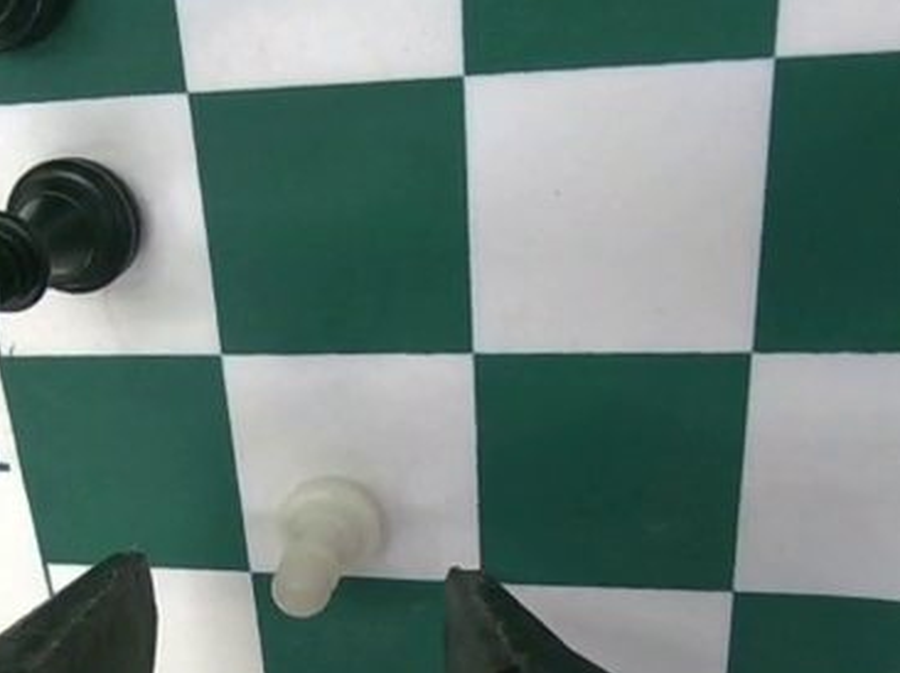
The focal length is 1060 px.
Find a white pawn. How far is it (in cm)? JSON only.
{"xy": [328, 512], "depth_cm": 16.1}
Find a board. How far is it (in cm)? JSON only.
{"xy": [785, 254], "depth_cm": 13.4}
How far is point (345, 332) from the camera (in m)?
0.151
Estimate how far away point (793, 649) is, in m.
0.156
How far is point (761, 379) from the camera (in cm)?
14.1
